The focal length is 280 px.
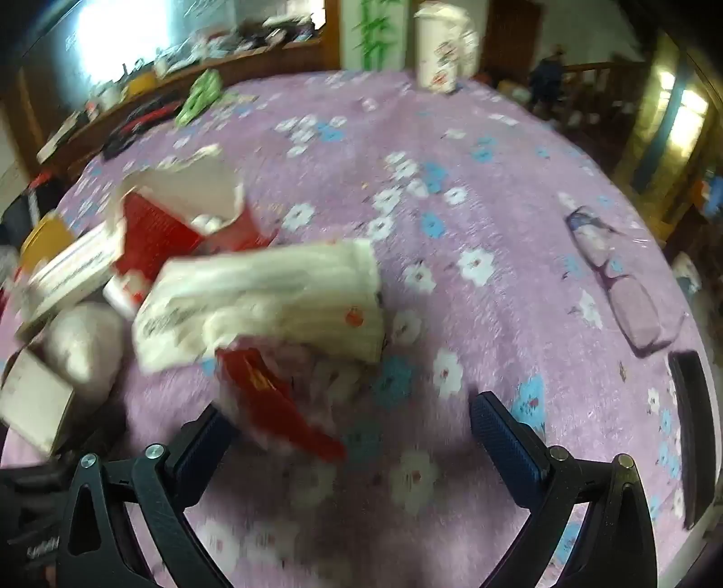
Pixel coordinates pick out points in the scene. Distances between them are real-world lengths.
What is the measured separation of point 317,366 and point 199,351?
0.057 metres

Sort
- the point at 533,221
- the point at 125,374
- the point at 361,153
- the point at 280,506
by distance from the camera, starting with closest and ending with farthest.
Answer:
the point at 280,506 < the point at 125,374 < the point at 533,221 < the point at 361,153

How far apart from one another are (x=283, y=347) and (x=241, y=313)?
24 millimetres

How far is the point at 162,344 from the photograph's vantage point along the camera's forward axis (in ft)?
0.337

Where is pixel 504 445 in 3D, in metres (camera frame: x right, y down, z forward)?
(0.051, 0.046, 0.077)

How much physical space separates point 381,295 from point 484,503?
0.119 metres

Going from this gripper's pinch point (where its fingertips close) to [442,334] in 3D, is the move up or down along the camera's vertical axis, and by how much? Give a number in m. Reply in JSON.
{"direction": "up", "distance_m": 0.025}

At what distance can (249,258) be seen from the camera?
111 millimetres

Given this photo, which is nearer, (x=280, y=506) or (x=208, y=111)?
(x=280, y=506)

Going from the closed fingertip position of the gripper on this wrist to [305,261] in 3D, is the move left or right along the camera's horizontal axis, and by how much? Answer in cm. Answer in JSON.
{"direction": "left", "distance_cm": 2.4}

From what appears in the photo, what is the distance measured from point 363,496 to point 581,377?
0.135 metres

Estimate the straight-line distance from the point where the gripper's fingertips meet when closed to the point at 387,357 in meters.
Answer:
0.020

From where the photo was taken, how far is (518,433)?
0.075 meters

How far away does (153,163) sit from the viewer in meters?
0.271

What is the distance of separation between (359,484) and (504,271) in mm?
146

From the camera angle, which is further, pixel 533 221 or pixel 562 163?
pixel 562 163

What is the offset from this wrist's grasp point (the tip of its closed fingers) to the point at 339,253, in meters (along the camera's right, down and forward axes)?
(-0.009, -0.064, 0.000)

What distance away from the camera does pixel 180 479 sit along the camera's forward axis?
58 mm

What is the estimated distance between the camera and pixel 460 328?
0.452 feet

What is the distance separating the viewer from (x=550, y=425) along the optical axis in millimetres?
107

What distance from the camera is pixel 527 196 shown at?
0.204 metres

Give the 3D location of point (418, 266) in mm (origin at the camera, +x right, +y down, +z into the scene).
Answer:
(37, -27, 160)

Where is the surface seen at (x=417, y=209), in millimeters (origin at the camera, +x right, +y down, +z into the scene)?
(44, -74, 188)

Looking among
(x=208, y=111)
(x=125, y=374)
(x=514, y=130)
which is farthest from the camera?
(x=208, y=111)

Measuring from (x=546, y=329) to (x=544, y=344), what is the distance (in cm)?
1.1

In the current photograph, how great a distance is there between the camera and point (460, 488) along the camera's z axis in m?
0.097

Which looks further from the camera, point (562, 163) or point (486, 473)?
point (562, 163)
